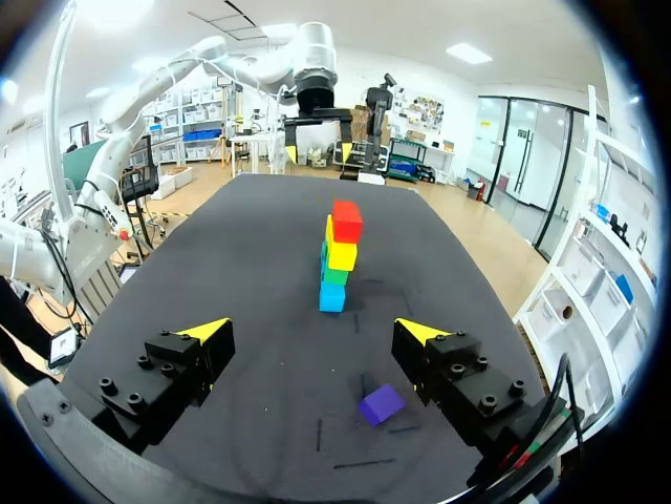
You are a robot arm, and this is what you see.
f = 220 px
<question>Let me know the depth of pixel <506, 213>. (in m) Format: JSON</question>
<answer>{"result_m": 3.13}</answer>
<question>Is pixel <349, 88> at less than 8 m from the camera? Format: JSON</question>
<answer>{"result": true}</answer>
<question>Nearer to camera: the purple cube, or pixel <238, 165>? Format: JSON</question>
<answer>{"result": "purple cube"}</answer>
